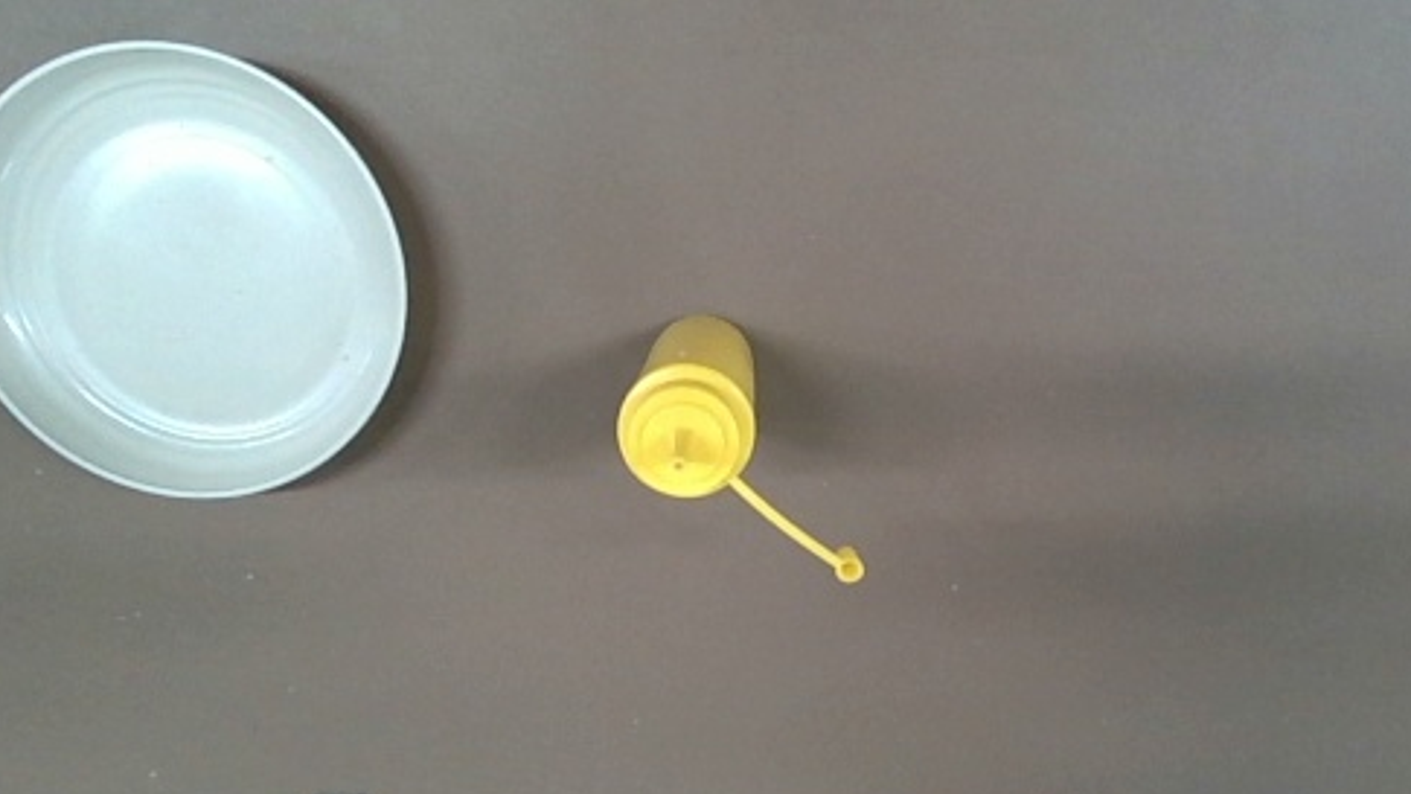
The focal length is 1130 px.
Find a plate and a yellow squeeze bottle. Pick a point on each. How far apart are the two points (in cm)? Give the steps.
Plate: pixel (178, 283), depth ≈ 50.4 cm
Yellow squeeze bottle: pixel (690, 408), depth ≈ 37.7 cm
Offset in the image plane ≈ 24.8 cm
Depth offset = 50.4 - 37.7 = 12.7 cm
Straight-line distance = √(offset in the image plane² + depth offset²) = √(24.8² + 12.7²) = 27.9 cm
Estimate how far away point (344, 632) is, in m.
0.553
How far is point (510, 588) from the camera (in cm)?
55.0
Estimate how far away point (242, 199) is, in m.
0.495
